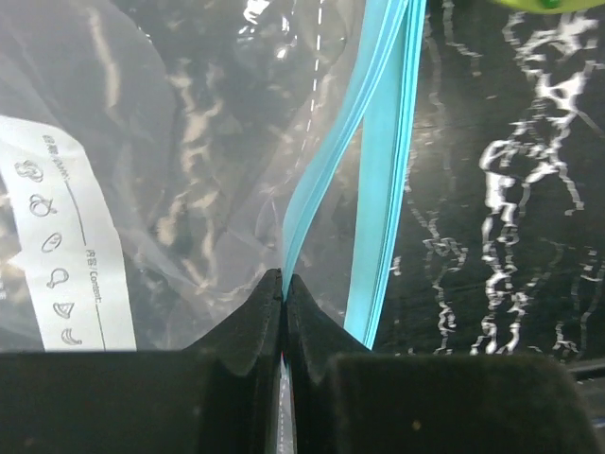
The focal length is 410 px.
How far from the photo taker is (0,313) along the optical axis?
0.275m

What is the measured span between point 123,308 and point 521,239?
0.947 ft

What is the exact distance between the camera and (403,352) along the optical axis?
0.337 metres

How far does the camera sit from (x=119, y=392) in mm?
31

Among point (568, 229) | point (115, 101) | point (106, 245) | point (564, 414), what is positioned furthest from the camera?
point (568, 229)

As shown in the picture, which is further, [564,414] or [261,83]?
[261,83]

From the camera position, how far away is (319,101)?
0.773 ft

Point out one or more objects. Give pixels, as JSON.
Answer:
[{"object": "blue-teal zipper", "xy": [382, 170]}]

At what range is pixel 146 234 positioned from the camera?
10.27 inches

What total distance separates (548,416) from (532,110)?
268mm

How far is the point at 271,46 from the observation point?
0.219 m

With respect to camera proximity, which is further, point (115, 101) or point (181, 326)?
point (181, 326)

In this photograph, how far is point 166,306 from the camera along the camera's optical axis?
28.9 cm

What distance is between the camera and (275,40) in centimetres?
21.8

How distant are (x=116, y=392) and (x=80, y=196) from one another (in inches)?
9.71

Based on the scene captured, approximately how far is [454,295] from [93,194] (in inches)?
10.36

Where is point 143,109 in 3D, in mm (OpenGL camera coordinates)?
(-89, 66, -226)

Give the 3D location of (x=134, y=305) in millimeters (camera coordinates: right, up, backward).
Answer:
(-119, -55, -284)
